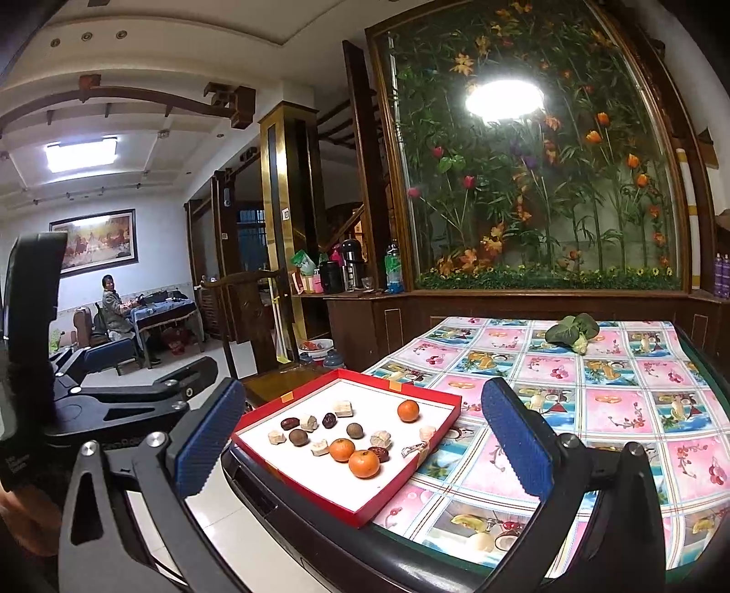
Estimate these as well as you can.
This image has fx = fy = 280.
point (158, 294) camera range = 3.51 m.
point (561, 267) depth value = 1.24 m.
far object point (183, 268) vs point (441, 99) = Point (183, 268).
viewer distance to point (201, 373) = 0.14 m.
point (158, 294) ↔ point (367, 155) distance = 3.72 m.
